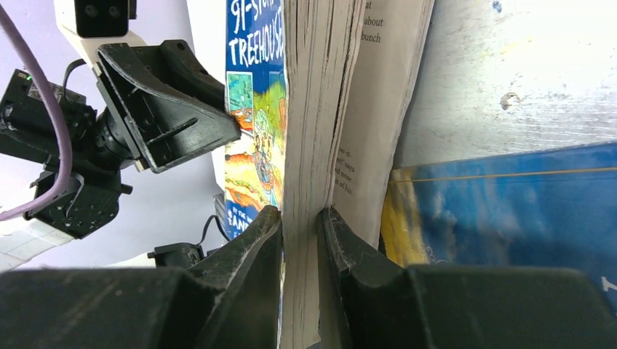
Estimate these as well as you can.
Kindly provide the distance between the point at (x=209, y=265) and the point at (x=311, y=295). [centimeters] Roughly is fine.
The real-world distance between the point at (x=209, y=265) and the point at (x=311, y=295) is approximately 8 cm.
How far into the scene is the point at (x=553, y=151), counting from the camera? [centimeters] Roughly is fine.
From the viewpoint of this photo, the point at (x=553, y=151) is 9 cm away.
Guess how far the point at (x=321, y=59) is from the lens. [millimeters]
The point at (x=321, y=59) appears at a camera distance of 115 mm.
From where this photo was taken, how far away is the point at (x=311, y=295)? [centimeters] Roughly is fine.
The distance between the lens and the point at (x=311, y=295) is 15 cm.
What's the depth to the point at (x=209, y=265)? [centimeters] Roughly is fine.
Looking through the camera, the point at (x=209, y=265) is about 8 cm away.
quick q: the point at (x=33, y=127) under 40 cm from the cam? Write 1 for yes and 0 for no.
1
